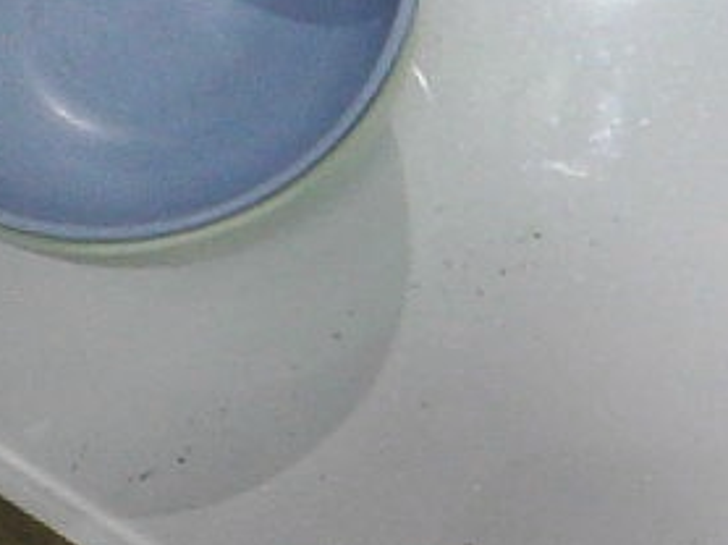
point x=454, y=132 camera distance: 344 millimetres
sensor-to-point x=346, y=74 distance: 316 millimetres
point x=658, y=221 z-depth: 331 millimetres
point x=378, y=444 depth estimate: 317 millimetres
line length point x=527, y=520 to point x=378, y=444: 41 millimetres
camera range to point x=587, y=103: 343 millimetres
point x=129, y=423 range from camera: 324 millimetres
